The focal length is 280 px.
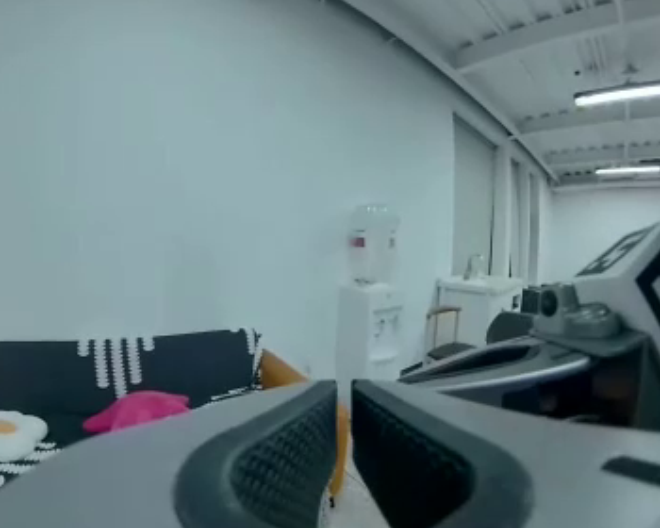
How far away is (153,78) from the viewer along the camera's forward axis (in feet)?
3.369

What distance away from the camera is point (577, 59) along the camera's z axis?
1754mm

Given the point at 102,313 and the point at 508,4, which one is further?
the point at 508,4

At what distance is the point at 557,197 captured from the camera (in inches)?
186.29

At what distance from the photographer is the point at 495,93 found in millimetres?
2696

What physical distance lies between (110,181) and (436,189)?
7.668ft

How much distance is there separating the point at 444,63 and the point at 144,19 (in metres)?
2.317

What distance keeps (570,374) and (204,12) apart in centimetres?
184.4

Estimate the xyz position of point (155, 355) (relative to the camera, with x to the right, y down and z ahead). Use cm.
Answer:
(-74.7, 40.4, 110.4)

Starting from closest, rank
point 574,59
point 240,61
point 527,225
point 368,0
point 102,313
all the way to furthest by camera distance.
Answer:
1. point 102,313
2. point 240,61
3. point 368,0
4. point 574,59
5. point 527,225

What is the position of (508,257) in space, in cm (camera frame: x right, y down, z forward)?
(240.8, -5.8, 347.5)

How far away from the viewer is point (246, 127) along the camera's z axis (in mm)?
1330

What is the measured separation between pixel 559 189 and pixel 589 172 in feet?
2.248

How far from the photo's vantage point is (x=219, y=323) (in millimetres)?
1340

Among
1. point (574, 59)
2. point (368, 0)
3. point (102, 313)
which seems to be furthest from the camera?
point (574, 59)

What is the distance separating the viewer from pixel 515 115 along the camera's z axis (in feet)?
10.411

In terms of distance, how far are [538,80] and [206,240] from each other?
3.510 meters

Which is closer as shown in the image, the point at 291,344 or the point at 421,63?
the point at 291,344

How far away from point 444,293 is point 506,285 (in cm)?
61.5

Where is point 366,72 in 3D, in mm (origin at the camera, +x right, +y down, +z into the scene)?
(264, -1381, 1781)

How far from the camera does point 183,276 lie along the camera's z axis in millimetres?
1224

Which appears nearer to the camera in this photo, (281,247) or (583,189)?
(281,247)

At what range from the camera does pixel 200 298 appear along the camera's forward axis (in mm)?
1278
